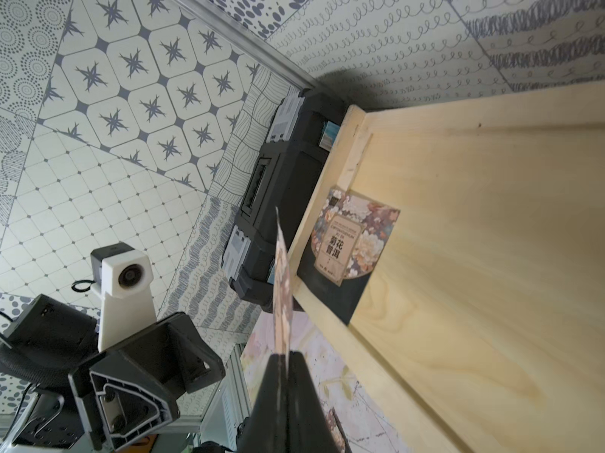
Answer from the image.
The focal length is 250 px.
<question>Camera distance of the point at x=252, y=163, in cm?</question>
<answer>About 63.7 cm</answer>
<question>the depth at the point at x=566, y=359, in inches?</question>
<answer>About 4.1 in</answer>
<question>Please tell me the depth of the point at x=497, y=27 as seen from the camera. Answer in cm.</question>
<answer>About 27.1 cm</answer>
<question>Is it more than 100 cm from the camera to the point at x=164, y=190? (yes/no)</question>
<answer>No</answer>
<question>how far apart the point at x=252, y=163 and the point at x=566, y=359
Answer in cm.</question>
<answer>About 61.3 cm</answer>
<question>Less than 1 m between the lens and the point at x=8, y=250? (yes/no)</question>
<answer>Yes</answer>
